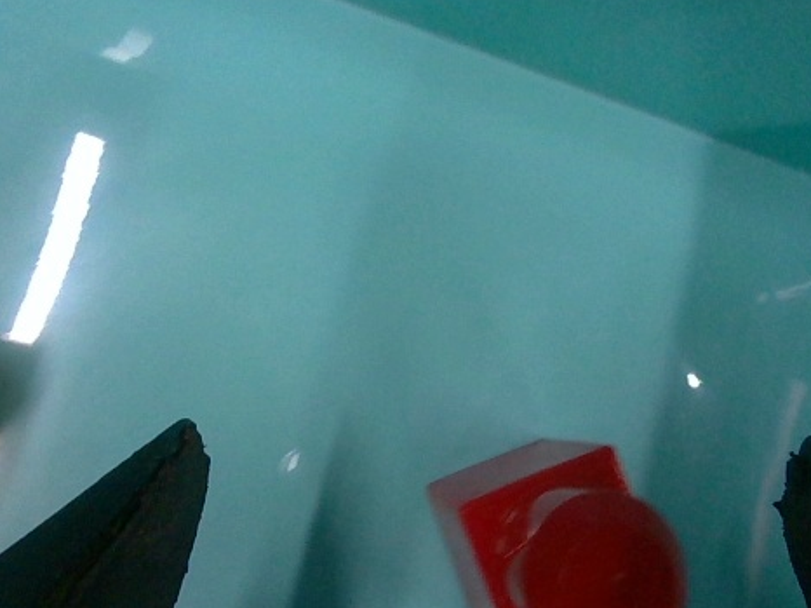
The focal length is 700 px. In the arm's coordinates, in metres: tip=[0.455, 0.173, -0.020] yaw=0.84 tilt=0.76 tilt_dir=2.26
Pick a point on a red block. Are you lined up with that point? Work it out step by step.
Red block: pixel (566, 558)
Where the gripper would land if lowered vertically: (433, 462)
Offset right in the image ≈ 0.009 m
Offset up in the image ≈ -0.013 m
Image right, in the arm's axes = (cos(yaw), sin(yaw)) = (cos(0.84), sin(0.84)) = (0.667, 0.745)
Image up, in the arm's axes = (-sin(yaw), cos(yaw)) = (-0.745, 0.667)
Move = offset right × image right + offset up × image up = 0.009 × (0.667, 0.745) + (-0.013) × (-0.745, 0.667) = (0.016, -0.002) m
Goal = tip + move = (0.455, 0.173) + (0.016, -0.002) = (0.471, 0.171) m
Distance to move = √(0.016² + (-0.002)²) = 0.016 m
Lined up (within 0.02 m)? 0.016 < 0.02, so yes
